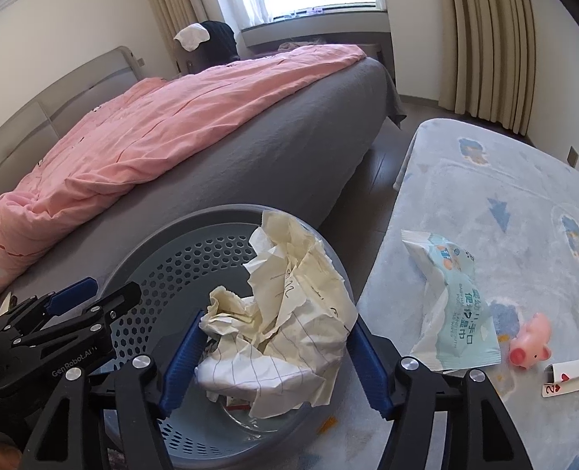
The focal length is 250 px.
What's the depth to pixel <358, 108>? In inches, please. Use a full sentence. The depth of pixel <358, 108> is 25.6 inches.
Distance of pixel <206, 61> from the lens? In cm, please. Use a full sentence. The range from the camera to pixel <206, 61> is 147.3 centimeters.
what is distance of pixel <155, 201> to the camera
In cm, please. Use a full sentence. The camera sees pixel <155, 201> at a depth of 30.7 centimeters.
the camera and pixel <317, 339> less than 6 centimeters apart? Nope.
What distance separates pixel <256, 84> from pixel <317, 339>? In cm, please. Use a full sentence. Measured point to point, pixel <256, 84> and pixel <317, 339> are 52.2 centimeters apart.
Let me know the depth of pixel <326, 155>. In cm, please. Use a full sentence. The camera is separated from pixel <326, 155> by 54.5 centimeters.
